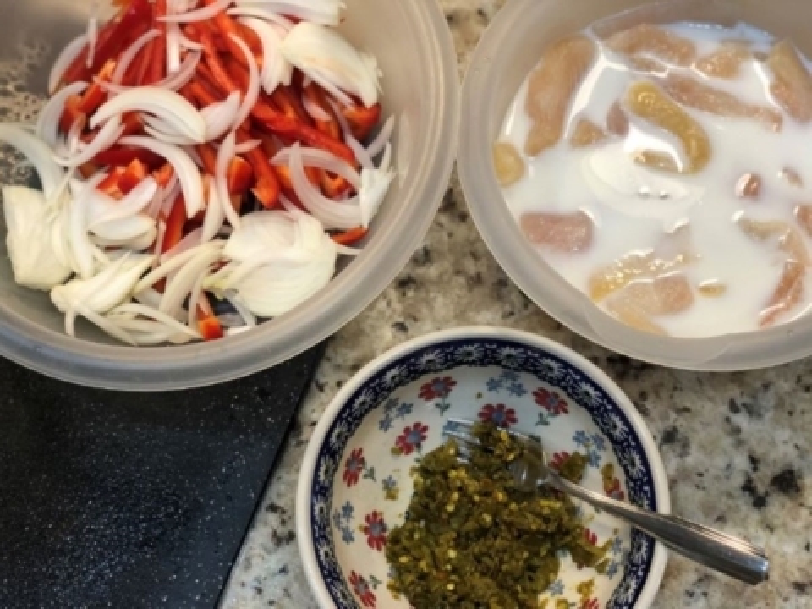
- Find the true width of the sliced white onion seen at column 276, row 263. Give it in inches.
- 2.0 in
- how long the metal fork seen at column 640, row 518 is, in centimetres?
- 16.5 cm
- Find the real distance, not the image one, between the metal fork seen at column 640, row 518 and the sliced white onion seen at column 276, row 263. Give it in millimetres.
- 217 mm
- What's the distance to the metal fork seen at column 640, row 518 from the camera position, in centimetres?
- 74.3 cm
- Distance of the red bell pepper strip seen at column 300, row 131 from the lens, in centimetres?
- 79.4 cm
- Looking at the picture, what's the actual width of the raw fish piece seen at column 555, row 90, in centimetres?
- 2.3 cm
